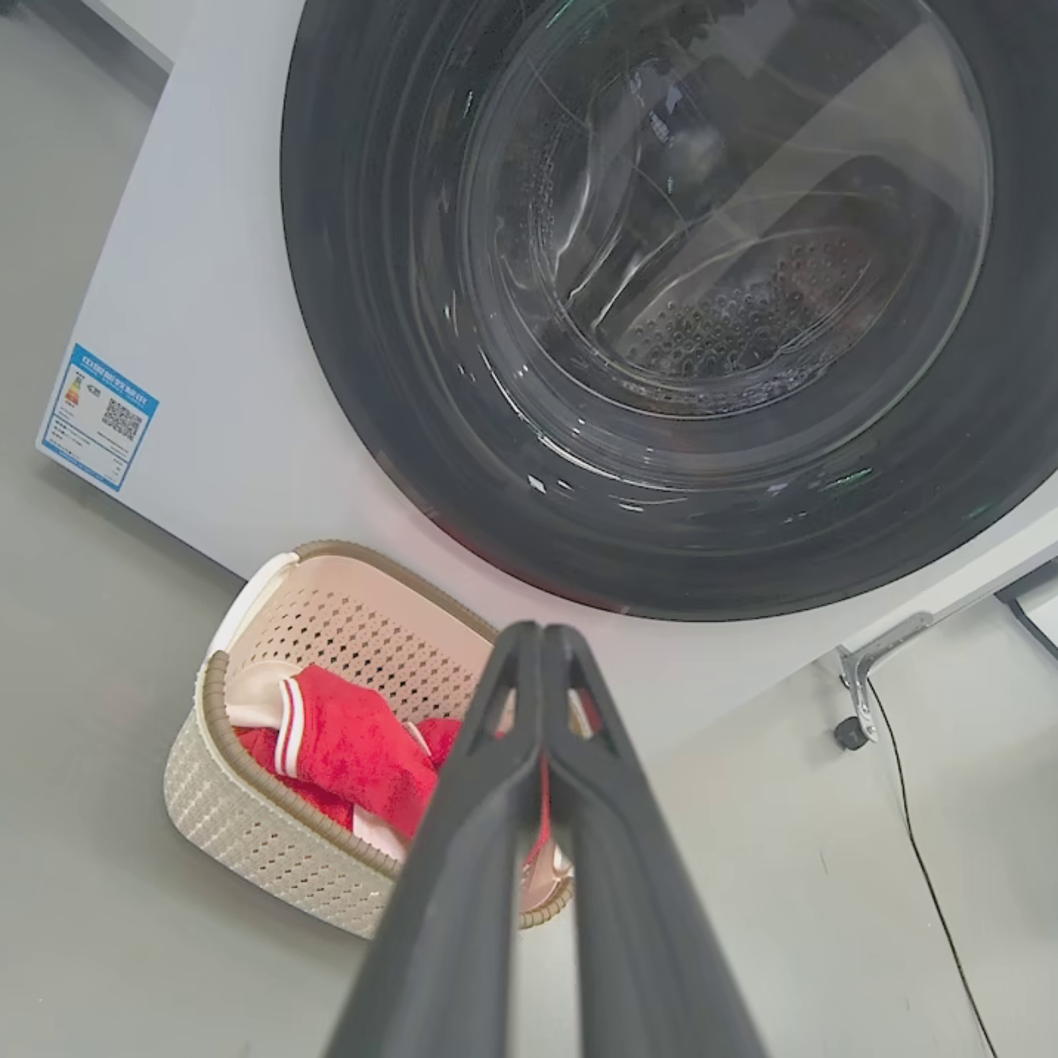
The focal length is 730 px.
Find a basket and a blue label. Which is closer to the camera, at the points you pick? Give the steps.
Basket: pixel (246, 804), depth ≈ 37.6 cm
Blue label: pixel (95, 418), depth ≈ 50.0 cm
Comparison: 37.6 < 50.0
Closer to the camera: basket
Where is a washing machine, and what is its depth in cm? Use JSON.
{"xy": [231, 399], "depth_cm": 47.5}
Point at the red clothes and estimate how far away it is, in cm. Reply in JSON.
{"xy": [349, 746], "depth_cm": 44.6}
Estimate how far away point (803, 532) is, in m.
0.440
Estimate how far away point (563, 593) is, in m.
0.478
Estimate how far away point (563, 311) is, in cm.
45.5
